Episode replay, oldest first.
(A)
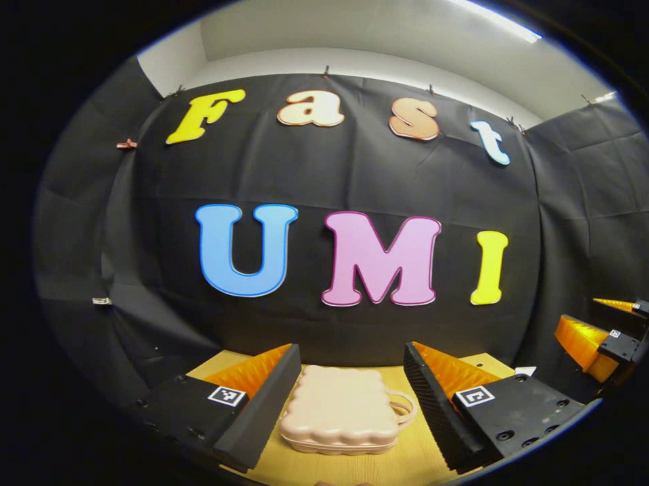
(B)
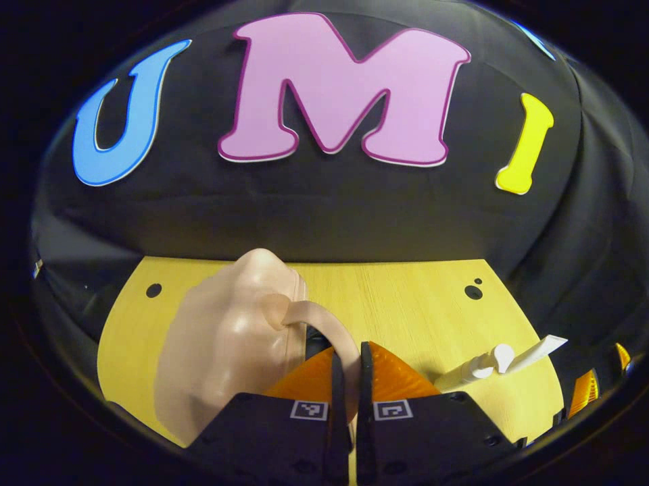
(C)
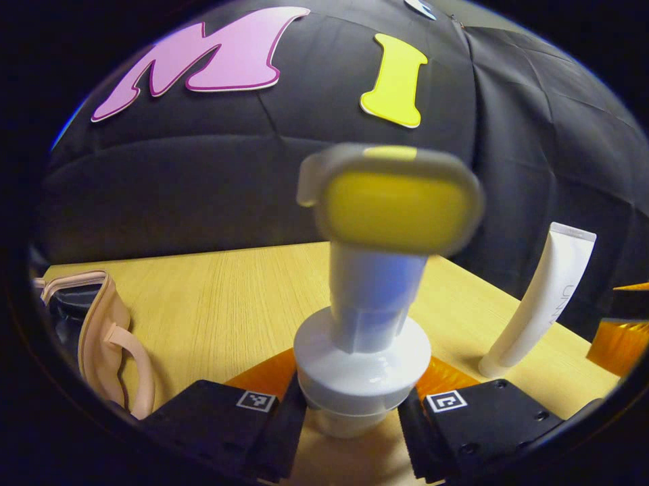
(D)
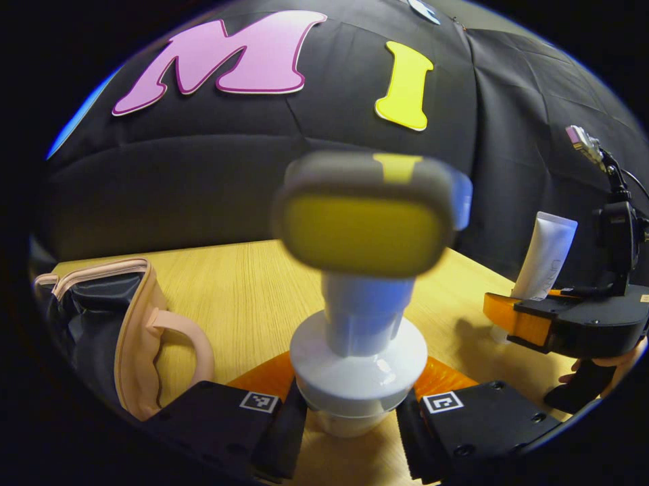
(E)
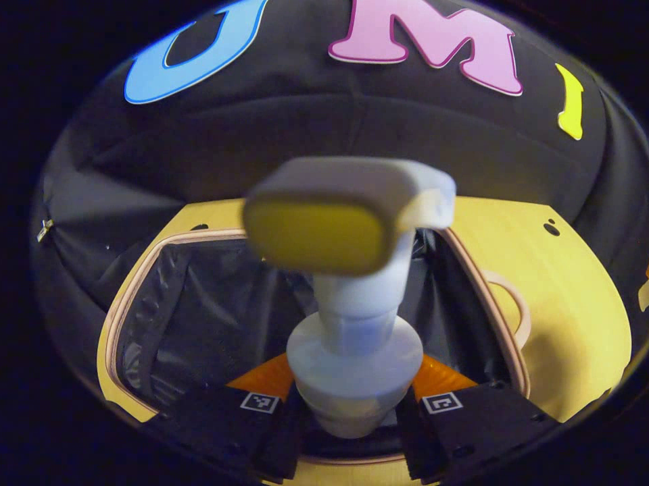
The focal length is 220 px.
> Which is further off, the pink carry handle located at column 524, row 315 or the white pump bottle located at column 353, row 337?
The pink carry handle.
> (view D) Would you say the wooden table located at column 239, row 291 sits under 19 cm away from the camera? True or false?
False.
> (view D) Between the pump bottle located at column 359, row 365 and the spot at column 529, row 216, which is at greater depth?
The spot at column 529, row 216.
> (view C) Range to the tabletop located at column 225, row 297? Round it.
28 cm.
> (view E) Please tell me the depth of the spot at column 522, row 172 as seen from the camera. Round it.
35 cm.
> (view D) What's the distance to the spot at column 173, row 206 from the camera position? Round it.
34 cm.
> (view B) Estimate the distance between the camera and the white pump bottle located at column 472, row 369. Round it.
21 cm.
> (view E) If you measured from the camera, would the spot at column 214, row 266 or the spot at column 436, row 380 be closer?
The spot at column 436, row 380.
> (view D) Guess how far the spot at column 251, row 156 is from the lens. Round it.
35 cm.
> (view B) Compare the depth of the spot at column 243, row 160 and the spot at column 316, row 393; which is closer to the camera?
The spot at column 316, row 393.
